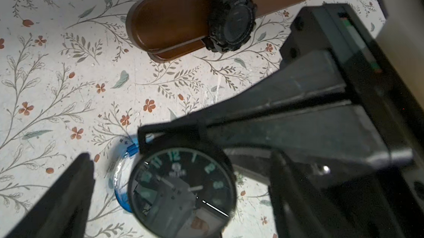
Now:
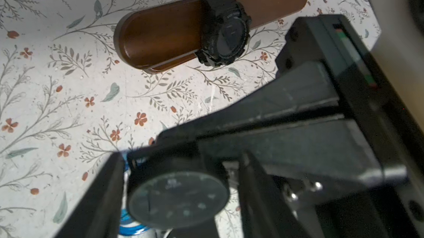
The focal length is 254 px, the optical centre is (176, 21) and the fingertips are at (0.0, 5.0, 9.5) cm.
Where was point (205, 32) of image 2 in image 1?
[212, 18]
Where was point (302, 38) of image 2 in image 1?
[308, 27]
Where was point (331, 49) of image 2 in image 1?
[337, 37]
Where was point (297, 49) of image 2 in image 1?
[303, 38]
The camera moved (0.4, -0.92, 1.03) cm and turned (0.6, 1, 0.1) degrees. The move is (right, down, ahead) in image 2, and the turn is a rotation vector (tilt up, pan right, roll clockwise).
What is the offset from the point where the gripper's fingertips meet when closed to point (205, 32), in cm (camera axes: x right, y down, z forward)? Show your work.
Match in image 1: (212, 18)
Lens distortion: small
Without the rotation = (212, 18) rotated by (-0.6, -1, -0.1) degrees = (207, 21)
Shift in y = 21 - 32 = -11 px
Pixels from centre = 21 - 21 = 0 px
Depth = (focal length * move down - pixels from centre * move ahead) / shift = (254 * (-0.92) - 0 * 1.03) / (-11) = (-233.68 - 0) / (-11) = -233.68 / (-11) = 21.2 cm
Right of the camera = (x - centre x) * depth / focal length = (205 - 176) * 21.2 / 254 = 2.4 cm
Down from the camera = (y - centre y) * depth / focal length = (32 - 21) * 21.2 / 254 = 0.9 cm
Offset = (right, down, depth) - fingertips = (2.4, 0.9, 21.2) - (0.0, 5.0, 9.5) = (2.4, -4.1, 11.7) cm
Between the fingers? no
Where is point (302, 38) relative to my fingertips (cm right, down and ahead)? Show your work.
Match in image 1: (308, 27)
Lens distortion: small
Without the rotation = (308, 27) rotated by (-0.6, -1, -0.1) degrees = (302, 29)
Shift in y = 29 - 38 = -9 px, too small to triangulate
Estimated depth ~ 12.6 cm
Right of the camera = (x - centre x) * depth / focal length = (302 - 176) * 12.6 / 254 = 6.3 cm
Down from the camera = (y - centre y) * depth / focal length = (38 - 21) * 12.6 / 254 = 0.8 cm
Offset = (right, down, depth) - fingertips = (6.3, 0.8, 12.6) - (0.0, 5.0, 9.5) = (6.3, -4.2, 3.1) cm
Between the fingers? no
